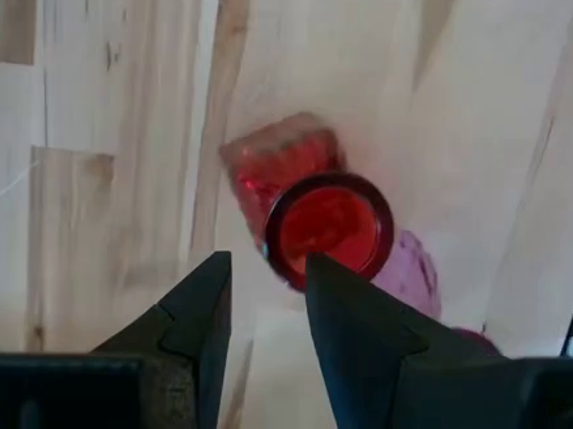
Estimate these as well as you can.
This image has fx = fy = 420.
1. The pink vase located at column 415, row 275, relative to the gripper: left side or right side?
right
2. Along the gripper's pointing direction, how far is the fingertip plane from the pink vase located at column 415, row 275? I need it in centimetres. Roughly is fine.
11 centimetres
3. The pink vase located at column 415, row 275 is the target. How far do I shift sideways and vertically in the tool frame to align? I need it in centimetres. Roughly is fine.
right 9 centimetres, down 7 centimetres
